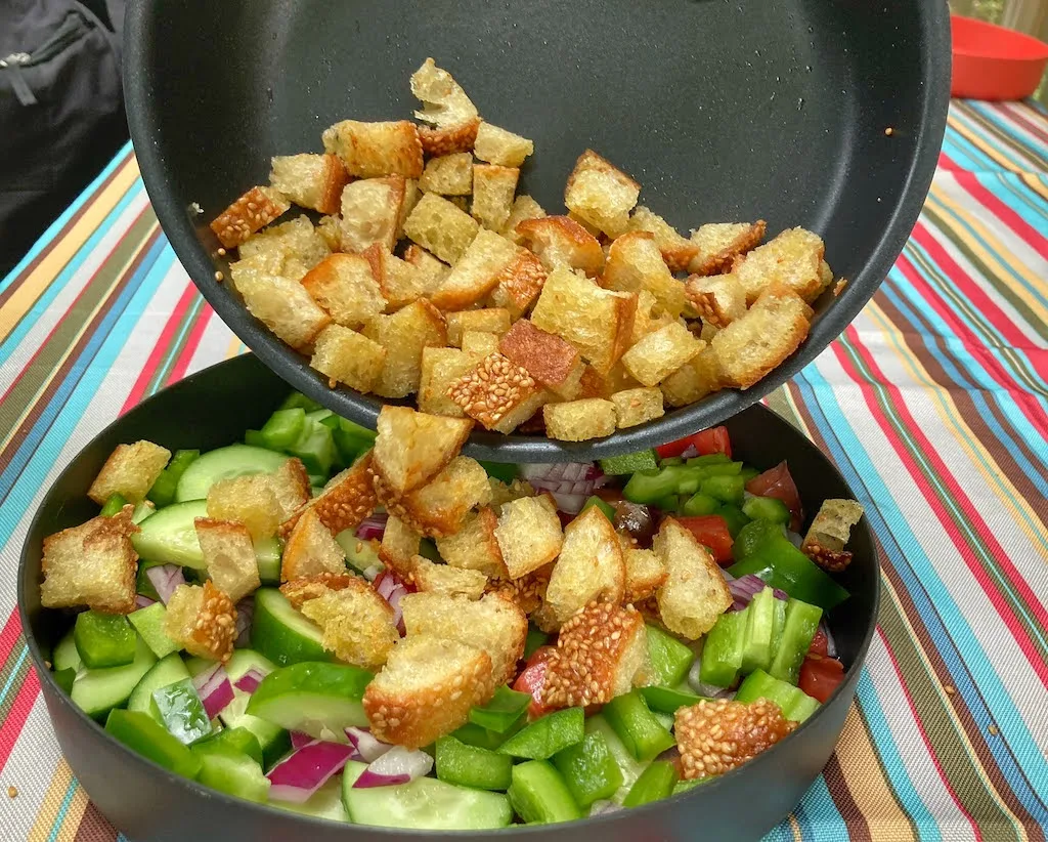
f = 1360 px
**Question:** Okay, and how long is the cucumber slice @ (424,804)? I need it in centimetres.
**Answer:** 4.4

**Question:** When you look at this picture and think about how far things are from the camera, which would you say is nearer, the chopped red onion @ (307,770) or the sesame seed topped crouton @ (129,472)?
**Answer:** chopped red onion

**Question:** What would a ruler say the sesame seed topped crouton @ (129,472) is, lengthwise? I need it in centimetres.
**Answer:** 2.8

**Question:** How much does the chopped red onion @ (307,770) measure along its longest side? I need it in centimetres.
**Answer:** 2.5

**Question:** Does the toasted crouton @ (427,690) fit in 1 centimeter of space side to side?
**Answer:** No.

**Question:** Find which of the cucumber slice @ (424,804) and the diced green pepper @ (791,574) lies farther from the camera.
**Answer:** diced green pepper

